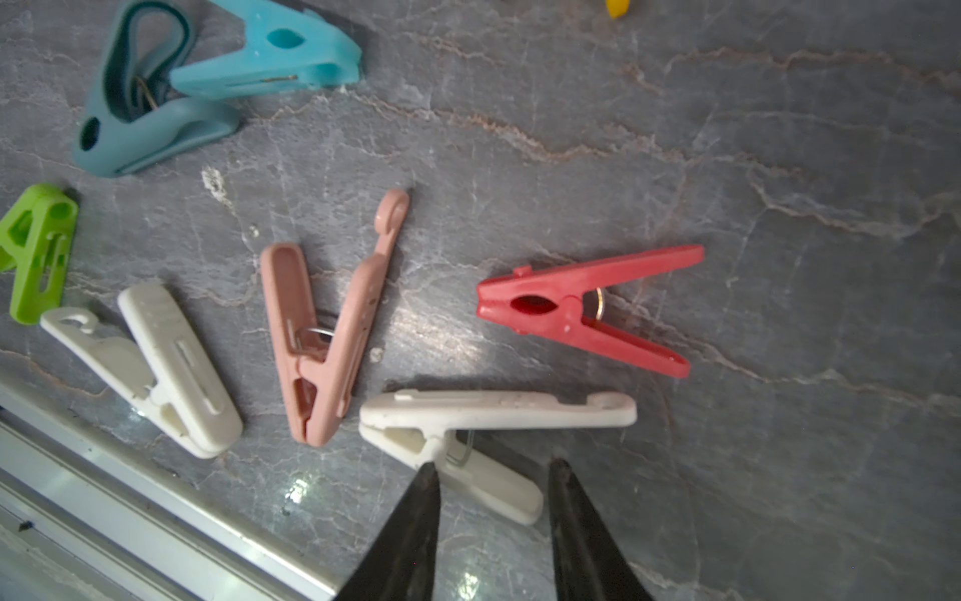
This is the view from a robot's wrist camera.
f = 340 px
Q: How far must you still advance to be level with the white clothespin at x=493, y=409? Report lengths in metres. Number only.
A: 0.009
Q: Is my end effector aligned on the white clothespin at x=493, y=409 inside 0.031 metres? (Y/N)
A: Y
